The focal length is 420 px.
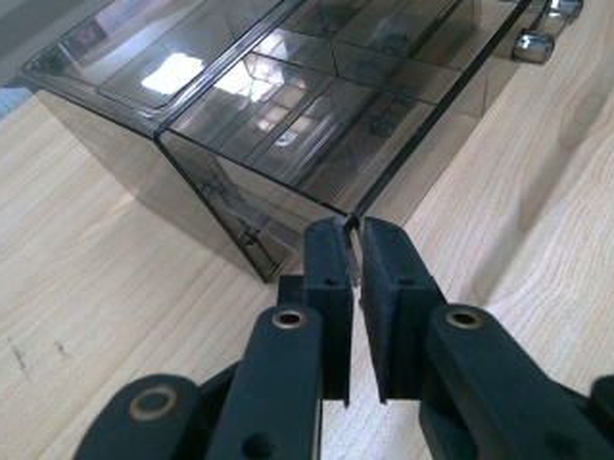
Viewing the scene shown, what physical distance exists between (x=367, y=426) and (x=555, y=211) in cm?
13.0

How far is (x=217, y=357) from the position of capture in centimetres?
19.9

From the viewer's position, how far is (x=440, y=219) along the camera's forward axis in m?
0.21

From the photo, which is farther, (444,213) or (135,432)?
(444,213)

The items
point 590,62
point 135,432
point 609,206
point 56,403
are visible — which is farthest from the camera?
point 590,62

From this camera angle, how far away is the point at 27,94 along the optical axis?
1.51m

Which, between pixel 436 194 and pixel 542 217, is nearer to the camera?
pixel 542 217

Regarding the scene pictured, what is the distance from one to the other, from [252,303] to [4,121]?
1.198ft

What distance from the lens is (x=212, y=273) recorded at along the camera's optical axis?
229 mm

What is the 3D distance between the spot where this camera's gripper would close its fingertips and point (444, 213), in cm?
11.5

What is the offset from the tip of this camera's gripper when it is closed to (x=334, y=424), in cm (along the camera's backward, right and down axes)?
(-5.4, 0.2, 7.1)

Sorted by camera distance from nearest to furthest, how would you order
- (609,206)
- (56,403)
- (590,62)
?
1. (609,206)
2. (56,403)
3. (590,62)

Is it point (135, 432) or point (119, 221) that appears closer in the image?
point (135, 432)

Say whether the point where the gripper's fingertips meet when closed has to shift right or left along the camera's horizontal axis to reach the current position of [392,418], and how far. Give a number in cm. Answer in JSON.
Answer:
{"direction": "right", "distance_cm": 2.4}

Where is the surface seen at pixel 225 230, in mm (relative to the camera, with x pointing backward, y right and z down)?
(-176, -34, 0)

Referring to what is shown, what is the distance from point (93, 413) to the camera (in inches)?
7.89

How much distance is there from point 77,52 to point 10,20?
1.22 m

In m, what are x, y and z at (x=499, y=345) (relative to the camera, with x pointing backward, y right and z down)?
(-0.062, 0.029, 0.018)

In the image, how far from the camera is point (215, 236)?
19.9 centimetres

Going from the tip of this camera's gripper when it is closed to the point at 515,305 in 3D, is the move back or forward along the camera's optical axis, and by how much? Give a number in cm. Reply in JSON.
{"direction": "forward", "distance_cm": 6.2}

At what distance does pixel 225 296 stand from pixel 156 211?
0.08 meters

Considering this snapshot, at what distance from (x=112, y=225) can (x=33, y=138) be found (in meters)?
0.17

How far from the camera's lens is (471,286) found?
0.18m

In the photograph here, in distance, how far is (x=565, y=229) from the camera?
18.8cm

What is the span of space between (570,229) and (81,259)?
274 millimetres

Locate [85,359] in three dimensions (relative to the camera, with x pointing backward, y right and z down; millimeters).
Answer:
(-219, -117, 69)

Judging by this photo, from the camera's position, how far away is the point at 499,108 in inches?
9.49
